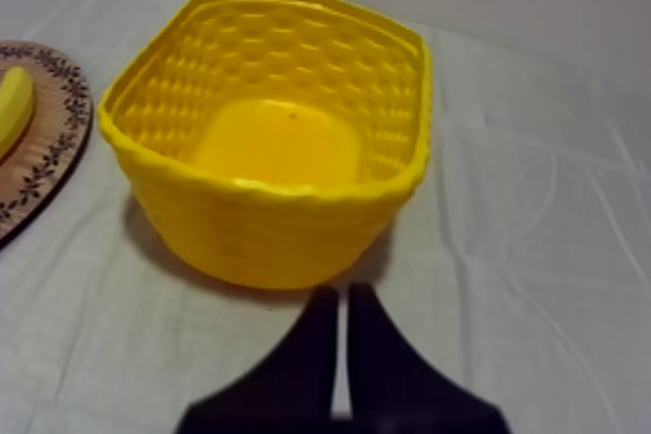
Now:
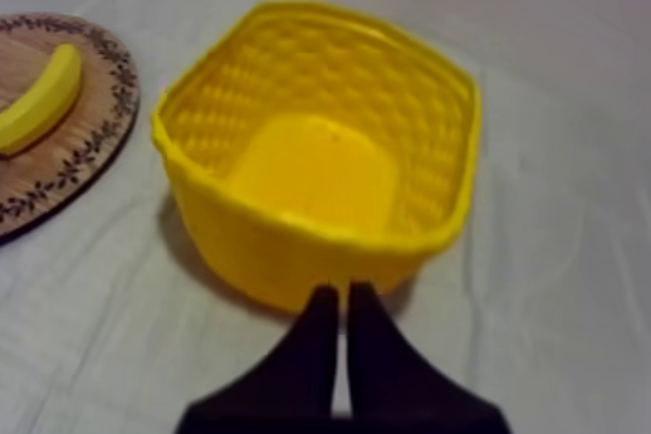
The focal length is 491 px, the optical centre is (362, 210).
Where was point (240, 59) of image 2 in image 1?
[184, 50]
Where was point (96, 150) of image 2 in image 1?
[54, 163]
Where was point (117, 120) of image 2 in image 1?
[72, 131]
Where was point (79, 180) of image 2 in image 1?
[41, 194]
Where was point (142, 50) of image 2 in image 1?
[93, 63]
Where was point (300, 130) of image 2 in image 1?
[256, 114]
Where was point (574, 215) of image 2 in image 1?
[548, 161]
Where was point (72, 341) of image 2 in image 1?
[51, 354]
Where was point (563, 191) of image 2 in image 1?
[532, 139]
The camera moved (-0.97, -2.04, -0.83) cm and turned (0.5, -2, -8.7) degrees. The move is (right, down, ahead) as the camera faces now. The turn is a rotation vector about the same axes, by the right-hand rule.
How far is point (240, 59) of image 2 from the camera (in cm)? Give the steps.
Same point in image 1: (184, 50)
Lens distortion: too large to triangulate
Depth ≈ 33.3 cm
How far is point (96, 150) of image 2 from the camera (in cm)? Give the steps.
Same point in image 1: (54, 163)
Lens distortion: too large to triangulate
Depth ≈ 32.7 cm
